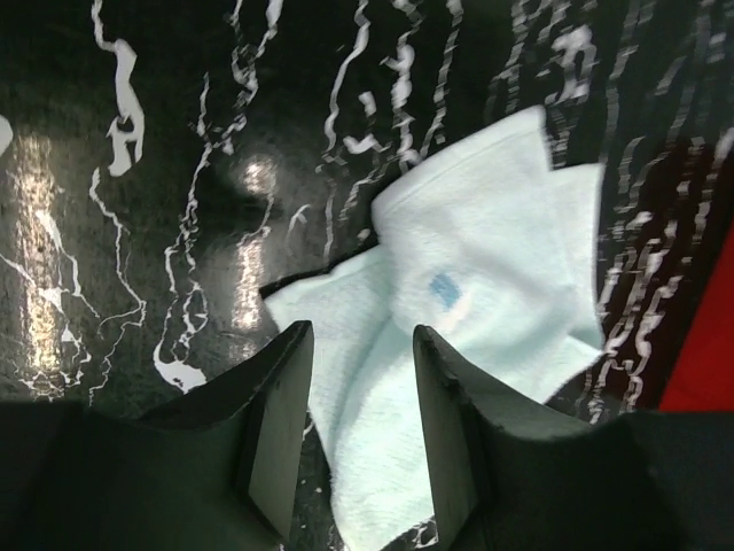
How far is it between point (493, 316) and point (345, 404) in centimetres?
10.7

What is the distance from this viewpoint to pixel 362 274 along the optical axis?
0.26 meters

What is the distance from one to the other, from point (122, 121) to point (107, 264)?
2.49 inches

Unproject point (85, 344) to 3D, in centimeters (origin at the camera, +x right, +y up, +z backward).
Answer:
(-13.3, -3.1, -20.8)

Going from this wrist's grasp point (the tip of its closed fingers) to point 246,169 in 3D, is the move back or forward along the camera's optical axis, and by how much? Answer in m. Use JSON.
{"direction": "forward", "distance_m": 0.063}

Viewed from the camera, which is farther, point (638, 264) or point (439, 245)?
point (638, 264)

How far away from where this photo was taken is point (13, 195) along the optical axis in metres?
0.18

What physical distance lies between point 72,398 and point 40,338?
3.5cm

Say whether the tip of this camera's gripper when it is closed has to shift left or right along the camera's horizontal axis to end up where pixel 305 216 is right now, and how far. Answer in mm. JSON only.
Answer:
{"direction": "left", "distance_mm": 31}

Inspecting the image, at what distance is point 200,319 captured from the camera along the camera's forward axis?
0.23 m

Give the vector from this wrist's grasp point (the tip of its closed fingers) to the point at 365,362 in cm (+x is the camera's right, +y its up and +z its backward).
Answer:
(0.0, -3.0, -11.7)

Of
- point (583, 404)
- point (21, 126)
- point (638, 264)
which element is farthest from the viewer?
point (583, 404)

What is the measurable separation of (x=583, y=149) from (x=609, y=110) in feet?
0.10

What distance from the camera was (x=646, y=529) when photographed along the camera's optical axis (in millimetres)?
33

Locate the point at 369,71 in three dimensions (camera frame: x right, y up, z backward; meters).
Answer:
(0.001, 0.103, -0.221)

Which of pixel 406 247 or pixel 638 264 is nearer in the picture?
pixel 406 247

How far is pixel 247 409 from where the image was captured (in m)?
0.08

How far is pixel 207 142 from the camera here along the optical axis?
0.20 meters

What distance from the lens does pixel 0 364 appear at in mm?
196

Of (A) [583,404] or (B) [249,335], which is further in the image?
(A) [583,404]

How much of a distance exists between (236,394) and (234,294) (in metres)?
0.15

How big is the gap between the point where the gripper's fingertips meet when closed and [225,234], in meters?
0.10

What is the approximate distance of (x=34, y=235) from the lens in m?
0.19

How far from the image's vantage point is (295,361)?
0.382 feet

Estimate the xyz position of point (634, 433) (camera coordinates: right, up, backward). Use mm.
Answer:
(20, -12, -34)

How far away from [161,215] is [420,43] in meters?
0.15

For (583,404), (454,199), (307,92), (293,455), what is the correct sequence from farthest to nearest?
1. (583,404)
2. (454,199)
3. (307,92)
4. (293,455)
